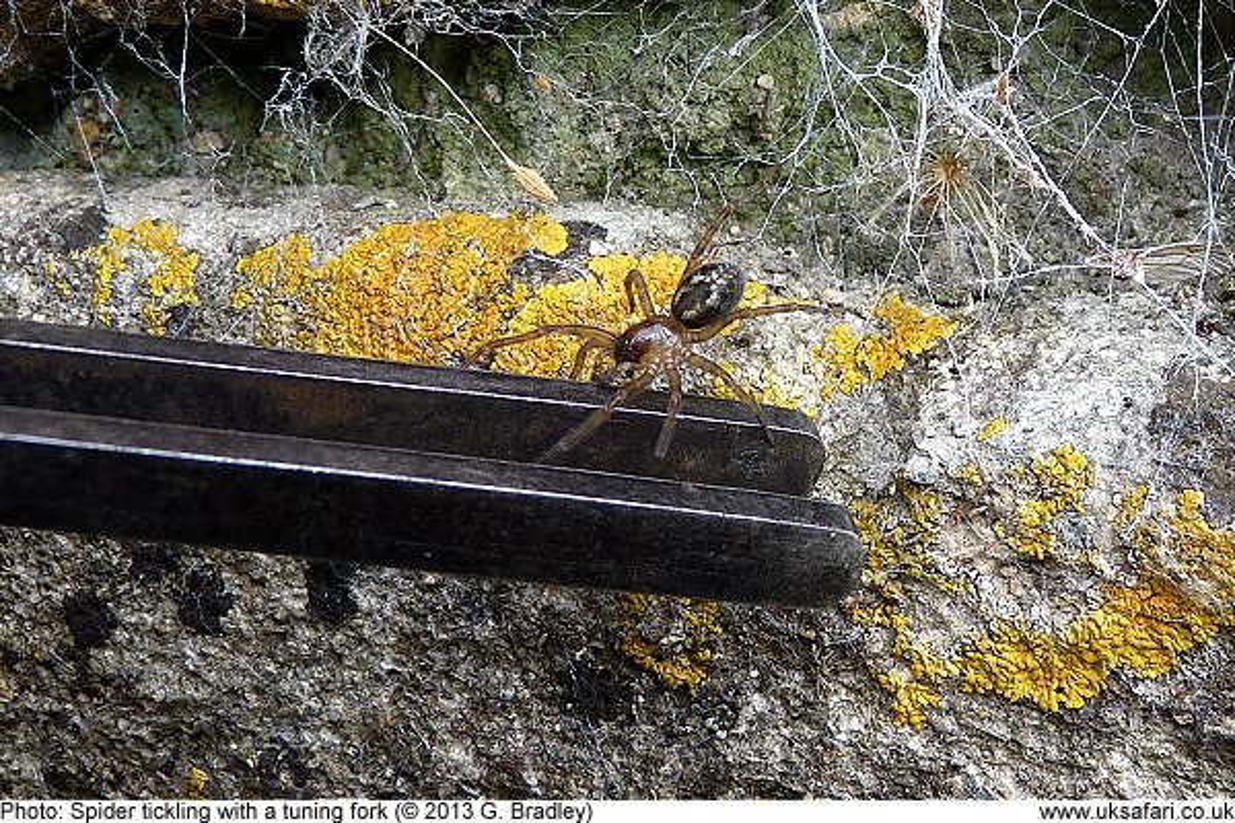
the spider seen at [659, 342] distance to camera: 12.3 cm
